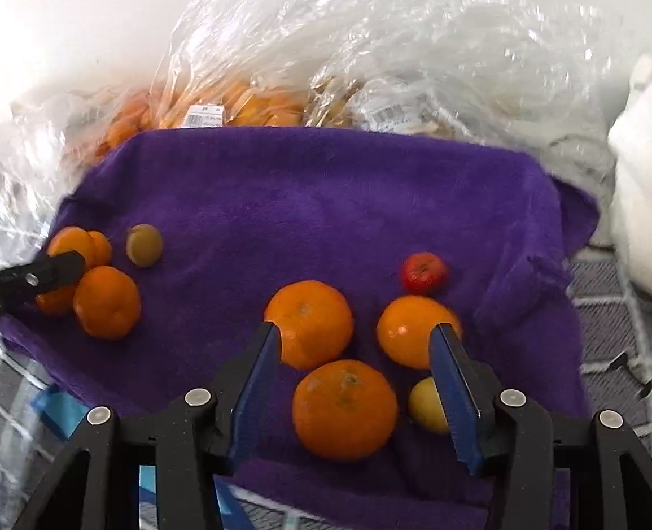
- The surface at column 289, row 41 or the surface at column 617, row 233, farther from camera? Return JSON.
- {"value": "surface at column 289, row 41"}
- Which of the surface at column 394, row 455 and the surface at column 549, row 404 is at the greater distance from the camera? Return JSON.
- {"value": "surface at column 394, row 455"}
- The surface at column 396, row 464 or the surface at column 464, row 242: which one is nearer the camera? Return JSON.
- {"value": "surface at column 396, row 464"}
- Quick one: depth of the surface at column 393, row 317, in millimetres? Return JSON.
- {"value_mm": 144}
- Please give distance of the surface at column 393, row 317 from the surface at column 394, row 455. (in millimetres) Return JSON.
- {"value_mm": 60}
